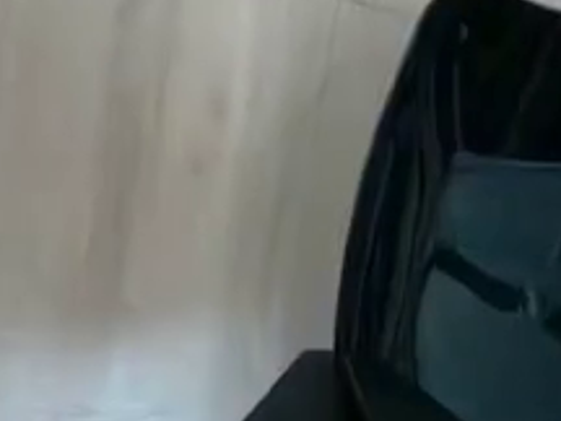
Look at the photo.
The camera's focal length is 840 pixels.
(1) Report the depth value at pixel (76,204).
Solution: 11.6cm
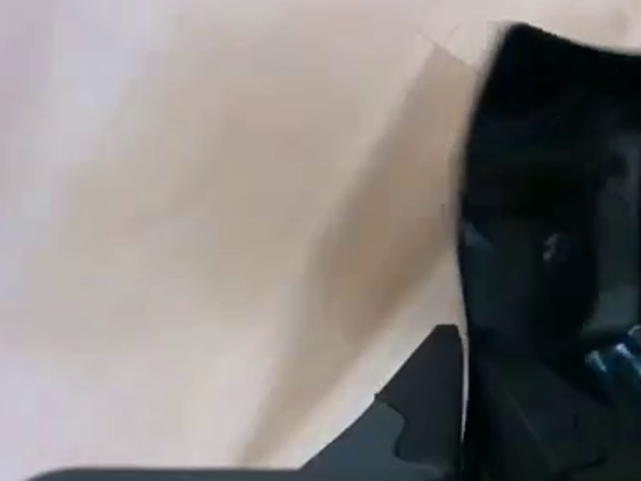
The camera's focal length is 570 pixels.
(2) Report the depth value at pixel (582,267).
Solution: 10.9cm
